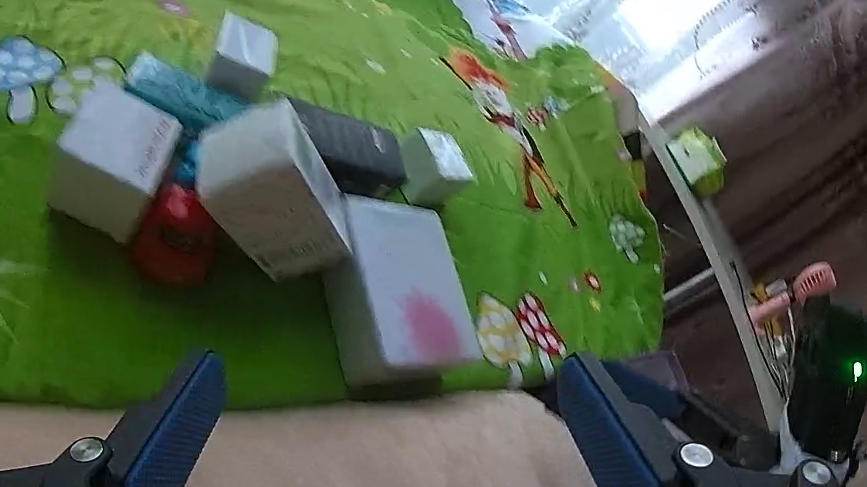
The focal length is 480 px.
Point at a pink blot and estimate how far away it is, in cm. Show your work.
Pixel: (433, 330)
Endpoints: (420, 292), (442, 360)
Span in the image = sqrt((442 - 420)^2 + (360 - 292)^2) = 71 px
True span: about 3.5 cm
Depth = focal length * true span / span in the image = 480 * 3.5 / 71 = 23.7 cm
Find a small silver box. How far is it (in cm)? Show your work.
Pixel: (435, 167)
Endpoints: (408, 134), (448, 198)
Span in the image = sqrt((448 - 408)^2 + (198 - 134)^2) = 75 px
True span: about 5.2 cm
Depth = focal length * true span / span in the image = 480 * 5.2 / 75 = 33.3 cm
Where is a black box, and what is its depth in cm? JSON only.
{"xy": [353, 148], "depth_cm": 25.2}
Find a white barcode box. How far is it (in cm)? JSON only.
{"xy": [272, 191], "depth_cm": 17.2}
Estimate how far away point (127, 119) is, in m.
0.163
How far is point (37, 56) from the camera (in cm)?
18.6
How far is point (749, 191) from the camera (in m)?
1.145
